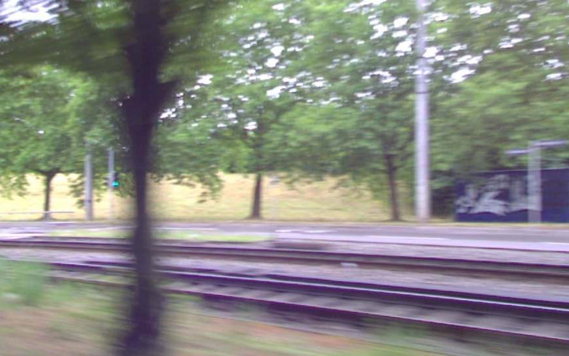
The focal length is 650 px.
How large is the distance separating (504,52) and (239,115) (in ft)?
63.0

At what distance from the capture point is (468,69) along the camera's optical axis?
28138 mm

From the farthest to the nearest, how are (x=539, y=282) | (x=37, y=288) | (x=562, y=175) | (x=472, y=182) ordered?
(x=472, y=182)
(x=562, y=175)
(x=539, y=282)
(x=37, y=288)

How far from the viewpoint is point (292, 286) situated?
1025 centimetres

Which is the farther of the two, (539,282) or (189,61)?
(539,282)

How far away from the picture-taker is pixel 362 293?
31.2 feet

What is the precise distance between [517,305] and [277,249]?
1074 cm

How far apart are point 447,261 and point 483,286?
3.92 m

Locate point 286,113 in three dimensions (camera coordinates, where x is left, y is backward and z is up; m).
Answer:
(-0.11, -35.17, 3.32)

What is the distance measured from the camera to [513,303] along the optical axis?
26.5ft

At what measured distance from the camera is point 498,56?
24552 millimetres

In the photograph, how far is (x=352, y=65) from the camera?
2915cm

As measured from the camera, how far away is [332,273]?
12395 millimetres

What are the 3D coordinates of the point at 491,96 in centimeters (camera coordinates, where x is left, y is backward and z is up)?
(-730, -2333, 277)

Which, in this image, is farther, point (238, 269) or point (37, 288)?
point (238, 269)

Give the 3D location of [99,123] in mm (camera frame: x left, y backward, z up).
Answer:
(11013, -38598, 3118)

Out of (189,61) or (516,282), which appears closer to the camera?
(189,61)

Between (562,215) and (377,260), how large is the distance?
63.1 feet

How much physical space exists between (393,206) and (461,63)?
40.5 ft

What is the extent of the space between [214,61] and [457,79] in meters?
27.3

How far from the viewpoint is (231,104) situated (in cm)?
3550

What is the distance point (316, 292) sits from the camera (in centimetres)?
1006

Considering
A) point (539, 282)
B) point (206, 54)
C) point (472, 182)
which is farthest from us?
point (472, 182)
